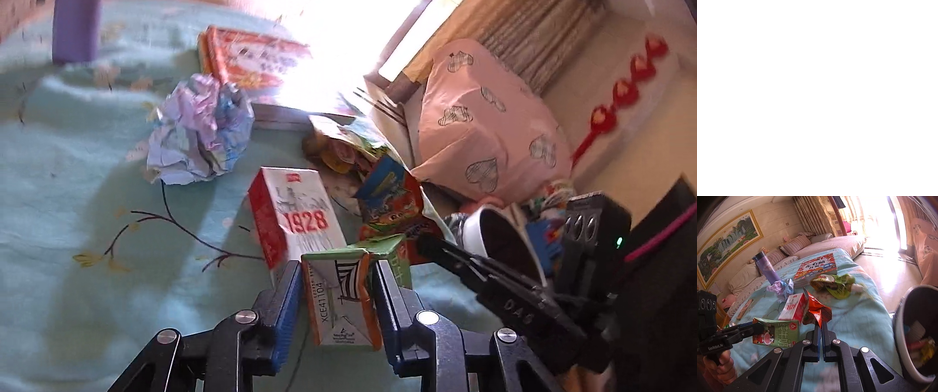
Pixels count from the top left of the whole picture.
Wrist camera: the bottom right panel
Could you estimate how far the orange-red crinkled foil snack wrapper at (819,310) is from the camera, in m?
0.127 m or so.

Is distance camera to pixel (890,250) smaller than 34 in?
no

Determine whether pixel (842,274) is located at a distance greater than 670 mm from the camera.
no

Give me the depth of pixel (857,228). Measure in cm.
Maybe 240.3 cm.

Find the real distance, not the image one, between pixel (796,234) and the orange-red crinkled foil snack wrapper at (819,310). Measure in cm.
Straight line: 298.4 cm.

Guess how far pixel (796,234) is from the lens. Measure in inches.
The depth is 88.5 in.

